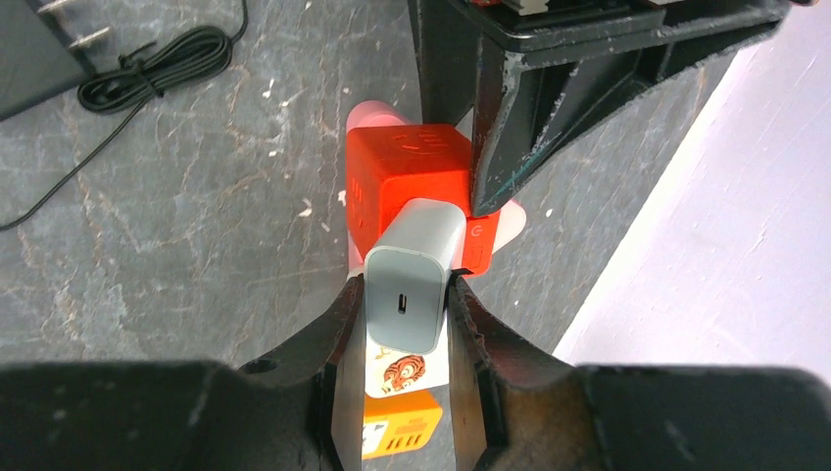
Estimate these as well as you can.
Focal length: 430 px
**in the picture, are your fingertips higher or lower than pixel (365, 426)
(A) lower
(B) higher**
B

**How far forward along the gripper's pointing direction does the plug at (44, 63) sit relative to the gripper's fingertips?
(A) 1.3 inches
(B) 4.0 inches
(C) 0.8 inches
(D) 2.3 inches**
D

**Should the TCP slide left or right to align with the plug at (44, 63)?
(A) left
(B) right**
A

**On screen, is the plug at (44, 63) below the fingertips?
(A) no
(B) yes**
A

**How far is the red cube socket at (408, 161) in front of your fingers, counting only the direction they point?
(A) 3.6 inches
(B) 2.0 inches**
B

